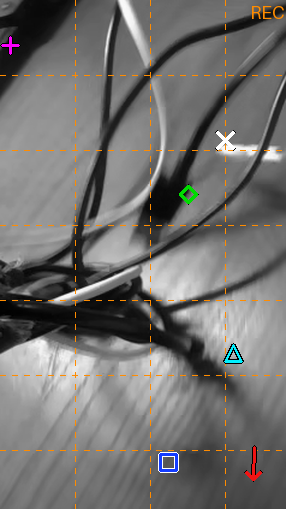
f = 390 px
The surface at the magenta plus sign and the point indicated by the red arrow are 35.5 centimetres apart.
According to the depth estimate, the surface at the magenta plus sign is 33.4 centimetres from the camera.
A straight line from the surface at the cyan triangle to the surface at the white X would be 10.6 centimetres long.
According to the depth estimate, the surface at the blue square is 12.8 centimetres from the camera.
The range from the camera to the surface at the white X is 19.5 centimetres.
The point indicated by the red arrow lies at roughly 11.6 centimetres from the camera.
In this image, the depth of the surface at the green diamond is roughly 18.7 centimetres.
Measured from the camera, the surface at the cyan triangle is 13.9 centimetres away.
